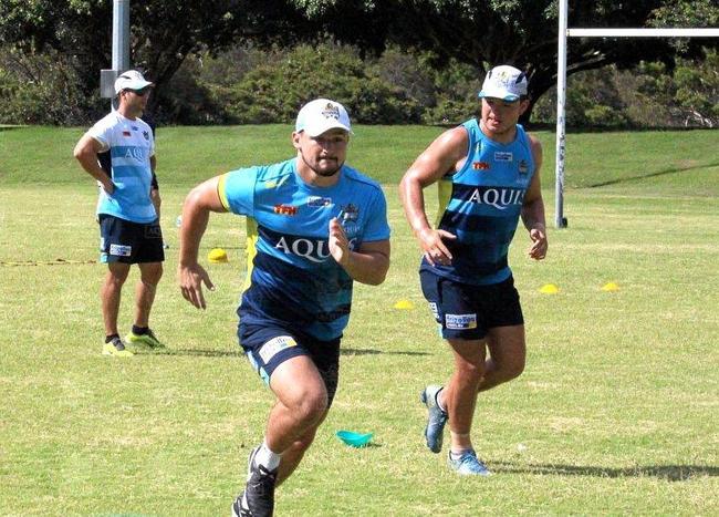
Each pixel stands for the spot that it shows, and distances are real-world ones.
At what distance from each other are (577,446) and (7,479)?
2943mm

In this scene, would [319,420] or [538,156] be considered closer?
[319,420]

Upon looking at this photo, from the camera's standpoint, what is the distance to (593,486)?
274 inches

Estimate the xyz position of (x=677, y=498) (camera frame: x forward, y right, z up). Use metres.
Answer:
(6.70, 1.42, -1.08)

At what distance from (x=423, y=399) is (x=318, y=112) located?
8.52ft

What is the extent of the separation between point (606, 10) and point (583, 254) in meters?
26.1

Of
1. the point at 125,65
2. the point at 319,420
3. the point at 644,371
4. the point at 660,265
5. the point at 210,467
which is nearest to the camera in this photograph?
the point at 319,420

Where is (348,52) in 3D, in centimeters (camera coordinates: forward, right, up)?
(7425, -52, 1021)

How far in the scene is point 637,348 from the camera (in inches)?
452

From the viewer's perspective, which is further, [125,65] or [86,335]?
[125,65]

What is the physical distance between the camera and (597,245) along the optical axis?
20922 mm

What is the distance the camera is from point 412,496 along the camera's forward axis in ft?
22.0

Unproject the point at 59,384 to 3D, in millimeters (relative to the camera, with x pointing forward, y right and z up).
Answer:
(9562, -1919, -806)

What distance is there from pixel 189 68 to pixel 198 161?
1048 inches

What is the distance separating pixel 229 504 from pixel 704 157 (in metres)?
37.7

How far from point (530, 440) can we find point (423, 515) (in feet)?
5.85

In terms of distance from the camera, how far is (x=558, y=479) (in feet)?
23.2

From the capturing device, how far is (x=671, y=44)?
4588cm

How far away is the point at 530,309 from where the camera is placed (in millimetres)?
13852

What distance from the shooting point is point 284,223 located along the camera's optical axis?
19.8 feet

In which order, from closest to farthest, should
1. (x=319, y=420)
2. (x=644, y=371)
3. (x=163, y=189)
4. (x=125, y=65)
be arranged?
1. (x=319, y=420)
2. (x=644, y=371)
3. (x=125, y=65)
4. (x=163, y=189)

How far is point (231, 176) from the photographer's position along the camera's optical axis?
6.18m

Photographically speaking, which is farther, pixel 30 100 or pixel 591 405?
pixel 30 100
